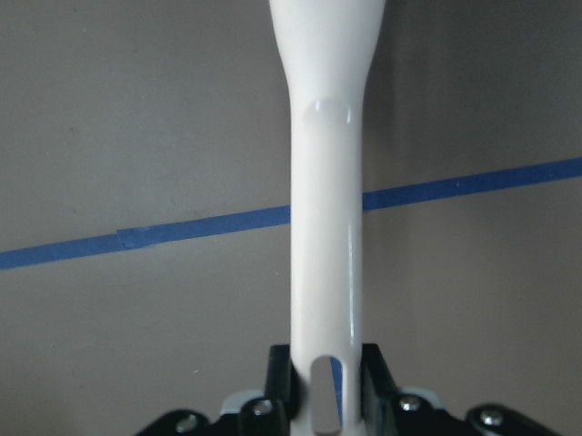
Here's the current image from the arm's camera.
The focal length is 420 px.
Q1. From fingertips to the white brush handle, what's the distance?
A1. 119 mm

